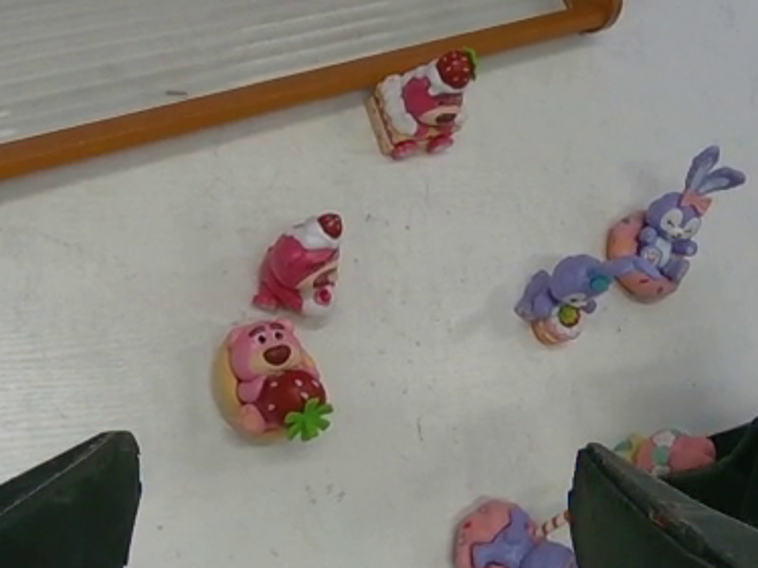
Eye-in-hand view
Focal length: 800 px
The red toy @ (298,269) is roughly 4 centimetres across.
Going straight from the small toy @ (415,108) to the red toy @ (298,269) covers 13 centimetres.
